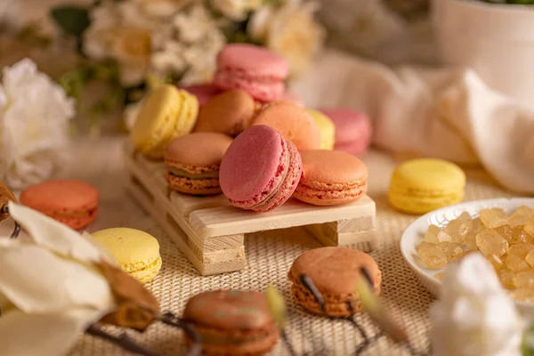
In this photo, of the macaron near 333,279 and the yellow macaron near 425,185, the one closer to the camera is the macaron.
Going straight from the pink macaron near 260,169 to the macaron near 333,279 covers 7.0 cm.
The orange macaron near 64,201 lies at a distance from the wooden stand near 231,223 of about 11.0 cm.
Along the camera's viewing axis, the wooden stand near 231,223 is 57.9 cm out.
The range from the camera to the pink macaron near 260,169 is 56.7 cm.
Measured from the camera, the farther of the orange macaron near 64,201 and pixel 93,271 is the orange macaron near 64,201.
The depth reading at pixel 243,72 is 65.8 cm.
